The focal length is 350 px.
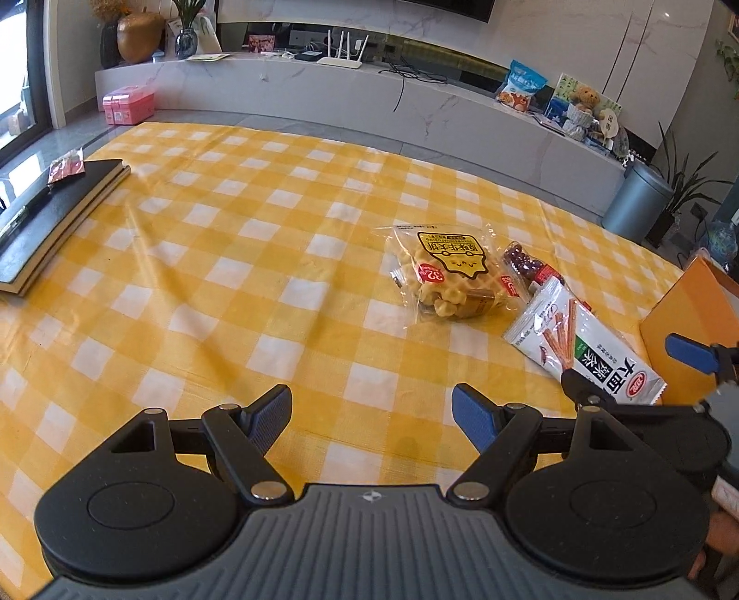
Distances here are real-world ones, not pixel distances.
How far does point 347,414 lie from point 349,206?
21.2cm

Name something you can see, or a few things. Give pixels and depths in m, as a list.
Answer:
- waffle bag (445, 273): 0.249 m
- packet (582, 341): 0.226 m

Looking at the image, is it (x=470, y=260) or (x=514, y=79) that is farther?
(x=514, y=79)

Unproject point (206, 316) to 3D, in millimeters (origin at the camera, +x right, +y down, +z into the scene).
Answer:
(-113, 6, 219)

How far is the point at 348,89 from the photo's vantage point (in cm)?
131.2

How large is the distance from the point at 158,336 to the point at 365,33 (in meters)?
1.73

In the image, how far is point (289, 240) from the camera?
0.932 ft

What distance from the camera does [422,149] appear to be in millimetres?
1450

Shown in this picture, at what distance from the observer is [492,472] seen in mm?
64

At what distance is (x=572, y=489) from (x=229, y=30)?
2.19m

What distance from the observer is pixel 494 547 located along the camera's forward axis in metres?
0.05

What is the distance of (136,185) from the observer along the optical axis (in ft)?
1.00

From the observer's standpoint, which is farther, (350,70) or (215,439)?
(350,70)

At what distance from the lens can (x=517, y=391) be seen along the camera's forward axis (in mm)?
226

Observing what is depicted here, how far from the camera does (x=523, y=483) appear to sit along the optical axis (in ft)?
0.19

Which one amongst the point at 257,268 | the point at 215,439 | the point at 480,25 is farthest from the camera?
the point at 480,25

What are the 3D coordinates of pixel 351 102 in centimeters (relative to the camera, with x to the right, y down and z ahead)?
(-9.2, -92.4, 135.8)

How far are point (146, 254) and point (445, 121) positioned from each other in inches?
56.97
